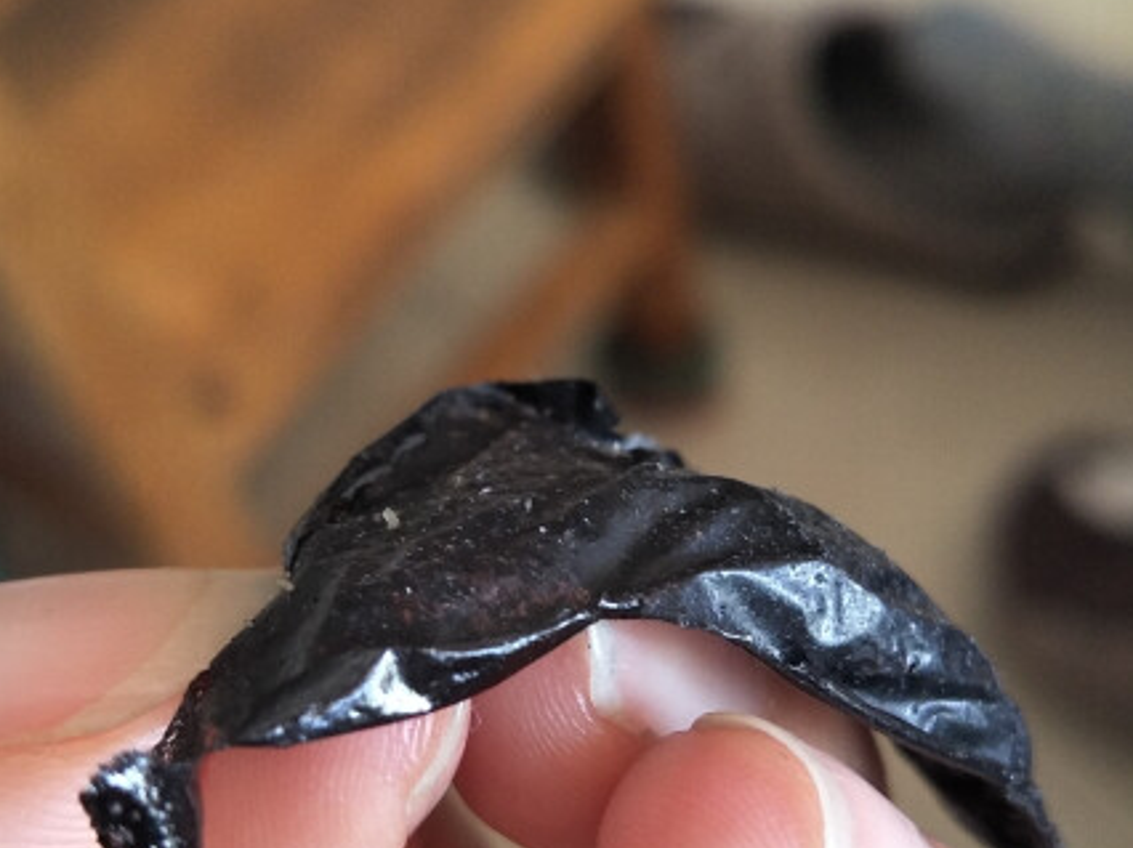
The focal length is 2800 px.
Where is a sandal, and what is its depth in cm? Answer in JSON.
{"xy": [847, 144], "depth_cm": 137.0}
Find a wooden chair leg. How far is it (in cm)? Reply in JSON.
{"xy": [668, 240], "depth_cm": 129.7}
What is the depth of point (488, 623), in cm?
58.2
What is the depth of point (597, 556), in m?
0.59
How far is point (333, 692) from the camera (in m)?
0.57
